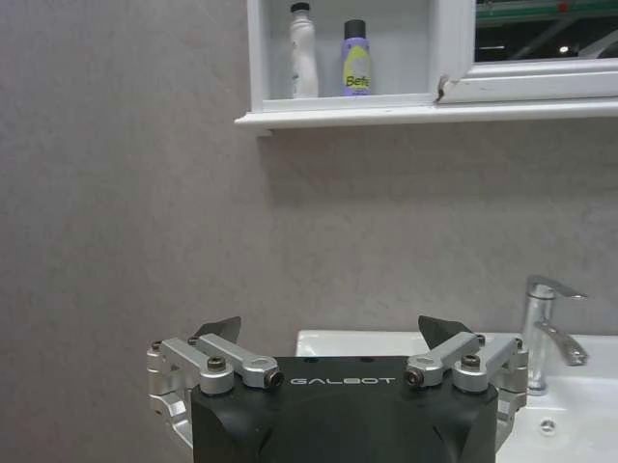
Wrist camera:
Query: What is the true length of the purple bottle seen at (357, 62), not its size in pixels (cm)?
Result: 12.0 cm.
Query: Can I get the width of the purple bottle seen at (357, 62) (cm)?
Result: 4.1 cm.
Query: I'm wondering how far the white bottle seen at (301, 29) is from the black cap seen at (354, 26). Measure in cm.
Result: 8.2 cm.
